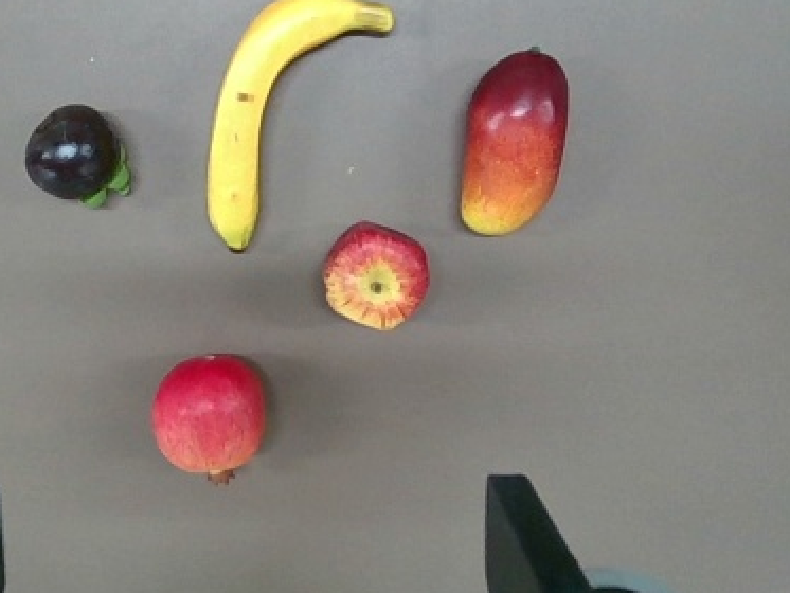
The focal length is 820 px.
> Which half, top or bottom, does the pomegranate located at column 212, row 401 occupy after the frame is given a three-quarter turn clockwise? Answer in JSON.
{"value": "bottom"}
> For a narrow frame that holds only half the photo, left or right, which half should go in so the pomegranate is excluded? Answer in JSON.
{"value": "right"}
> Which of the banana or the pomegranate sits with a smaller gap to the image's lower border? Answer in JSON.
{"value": "the pomegranate"}
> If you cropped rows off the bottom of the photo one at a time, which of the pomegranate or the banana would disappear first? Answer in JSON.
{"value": "the pomegranate"}
